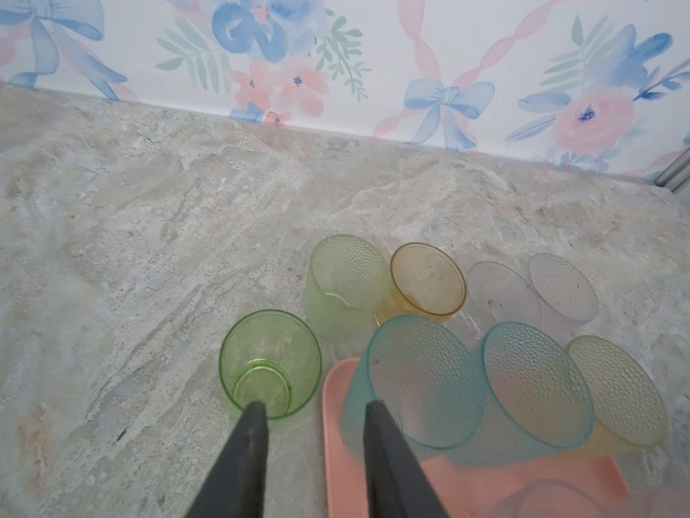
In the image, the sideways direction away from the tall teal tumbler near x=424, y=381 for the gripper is left.
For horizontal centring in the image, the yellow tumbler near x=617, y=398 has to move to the left.
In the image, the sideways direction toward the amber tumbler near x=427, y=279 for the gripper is right.
